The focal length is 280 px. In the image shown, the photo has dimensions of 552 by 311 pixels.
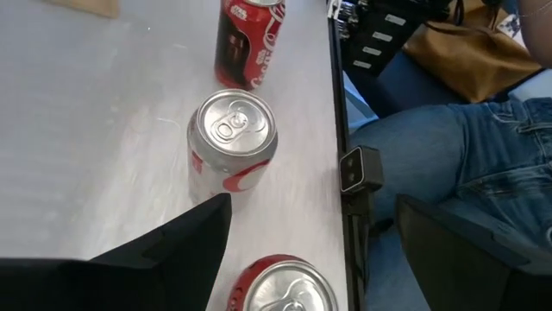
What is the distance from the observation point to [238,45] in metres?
0.288

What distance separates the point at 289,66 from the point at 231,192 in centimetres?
25.3

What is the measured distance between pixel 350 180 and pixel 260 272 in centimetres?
17.8

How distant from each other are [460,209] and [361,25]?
42.5 centimetres

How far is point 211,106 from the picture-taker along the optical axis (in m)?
0.190

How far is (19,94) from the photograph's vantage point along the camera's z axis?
0.916 ft

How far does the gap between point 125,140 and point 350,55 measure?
22.31 inches

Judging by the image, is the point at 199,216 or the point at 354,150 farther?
the point at 354,150

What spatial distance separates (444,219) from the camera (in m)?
0.078

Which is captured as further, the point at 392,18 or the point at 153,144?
the point at 392,18

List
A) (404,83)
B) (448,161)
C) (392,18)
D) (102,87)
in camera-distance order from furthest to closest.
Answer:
(404,83) → (392,18) → (448,161) → (102,87)

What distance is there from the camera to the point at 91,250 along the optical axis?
0.772 feet

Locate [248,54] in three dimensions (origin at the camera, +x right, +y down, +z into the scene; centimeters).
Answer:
(-3.2, -11.0, 29.6)

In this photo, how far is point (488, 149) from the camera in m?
0.477

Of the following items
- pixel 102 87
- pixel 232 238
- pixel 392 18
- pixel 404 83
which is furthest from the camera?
pixel 404 83

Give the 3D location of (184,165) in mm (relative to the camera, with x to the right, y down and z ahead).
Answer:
(-99, 8, 292)

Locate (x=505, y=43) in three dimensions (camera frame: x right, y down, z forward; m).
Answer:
(0.726, -0.365, 0.882)

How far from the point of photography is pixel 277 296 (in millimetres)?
146

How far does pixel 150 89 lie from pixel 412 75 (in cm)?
93.1

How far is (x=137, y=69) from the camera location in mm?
332

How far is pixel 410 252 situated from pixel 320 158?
0.843 ft

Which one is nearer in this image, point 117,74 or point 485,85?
point 117,74

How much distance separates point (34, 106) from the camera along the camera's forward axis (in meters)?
0.278
